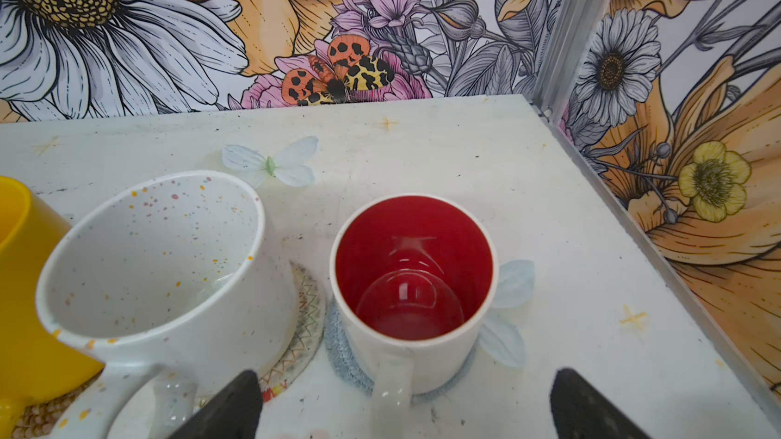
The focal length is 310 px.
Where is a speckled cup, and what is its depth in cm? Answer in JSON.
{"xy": [167, 288], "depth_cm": 19.5}
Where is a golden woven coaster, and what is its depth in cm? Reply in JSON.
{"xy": [40, 416], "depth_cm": 18.0}
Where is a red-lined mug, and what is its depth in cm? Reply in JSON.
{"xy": [413, 263], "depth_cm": 22.0}
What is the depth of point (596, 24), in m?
0.39
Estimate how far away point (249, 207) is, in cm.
17.0
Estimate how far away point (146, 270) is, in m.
0.18
